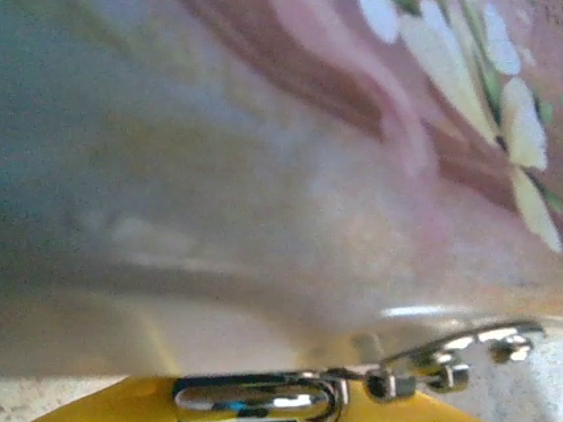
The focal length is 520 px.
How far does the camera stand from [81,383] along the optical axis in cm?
12.6

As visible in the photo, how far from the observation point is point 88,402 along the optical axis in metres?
0.074

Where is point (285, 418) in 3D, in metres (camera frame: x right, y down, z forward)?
(0.001, 0.030, 0.075)

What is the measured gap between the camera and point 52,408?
120mm

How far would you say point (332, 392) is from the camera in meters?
0.077

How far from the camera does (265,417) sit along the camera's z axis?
0.239 feet

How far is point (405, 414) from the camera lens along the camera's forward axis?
2.88 inches

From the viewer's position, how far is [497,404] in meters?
0.266

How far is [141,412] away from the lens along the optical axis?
72mm

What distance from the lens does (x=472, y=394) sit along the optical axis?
0.251 m
